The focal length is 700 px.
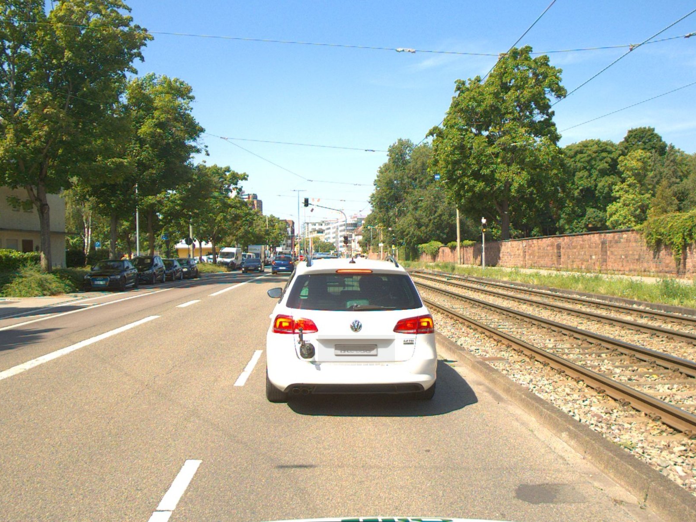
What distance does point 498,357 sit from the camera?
9912 millimetres

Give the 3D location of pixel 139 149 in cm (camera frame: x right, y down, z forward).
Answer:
(-1338, -684, 4541)

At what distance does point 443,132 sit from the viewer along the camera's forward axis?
56432 mm

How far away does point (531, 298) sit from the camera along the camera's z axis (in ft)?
76.8

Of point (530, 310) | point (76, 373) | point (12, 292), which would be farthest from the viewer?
point (12, 292)

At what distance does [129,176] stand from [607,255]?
27595 mm

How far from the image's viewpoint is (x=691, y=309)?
52.5ft

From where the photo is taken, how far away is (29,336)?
13949mm

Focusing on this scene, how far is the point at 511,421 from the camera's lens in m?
6.46

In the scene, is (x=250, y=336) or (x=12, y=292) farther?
(x=12, y=292)

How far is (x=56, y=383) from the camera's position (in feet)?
27.5

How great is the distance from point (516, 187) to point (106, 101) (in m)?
29.9

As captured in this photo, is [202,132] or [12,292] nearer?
[12,292]

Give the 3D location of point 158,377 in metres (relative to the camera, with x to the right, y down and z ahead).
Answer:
(-2.34, 1.37, 8.70)

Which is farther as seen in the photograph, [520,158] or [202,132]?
[520,158]

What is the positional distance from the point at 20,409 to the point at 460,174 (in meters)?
50.3

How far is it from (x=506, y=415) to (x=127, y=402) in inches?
151

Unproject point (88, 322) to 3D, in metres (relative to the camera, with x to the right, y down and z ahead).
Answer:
(-5.95, 1.36, 16.26)

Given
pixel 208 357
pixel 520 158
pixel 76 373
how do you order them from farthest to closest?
pixel 520 158 → pixel 208 357 → pixel 76 373

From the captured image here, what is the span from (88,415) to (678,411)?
543 centimetres

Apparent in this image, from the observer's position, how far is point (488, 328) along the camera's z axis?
13.4 m

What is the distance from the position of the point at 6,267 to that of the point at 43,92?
937cm

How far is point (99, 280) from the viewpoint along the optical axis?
33479mm
